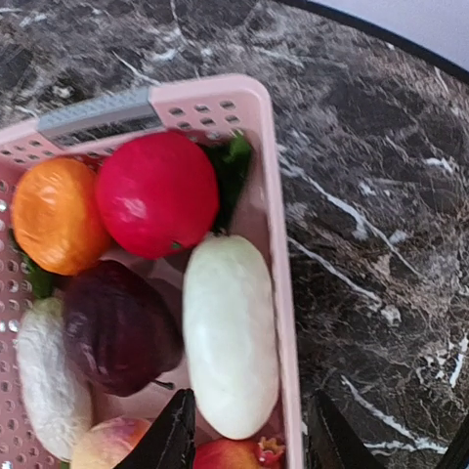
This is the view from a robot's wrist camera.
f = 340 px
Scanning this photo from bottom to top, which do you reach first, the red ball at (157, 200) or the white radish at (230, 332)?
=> The white radish.
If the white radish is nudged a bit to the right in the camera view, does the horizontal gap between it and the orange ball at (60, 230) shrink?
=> No.
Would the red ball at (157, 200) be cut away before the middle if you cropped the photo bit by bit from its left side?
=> Yes.
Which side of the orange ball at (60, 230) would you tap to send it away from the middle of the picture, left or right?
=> Right.
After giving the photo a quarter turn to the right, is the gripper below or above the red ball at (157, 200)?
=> Below.
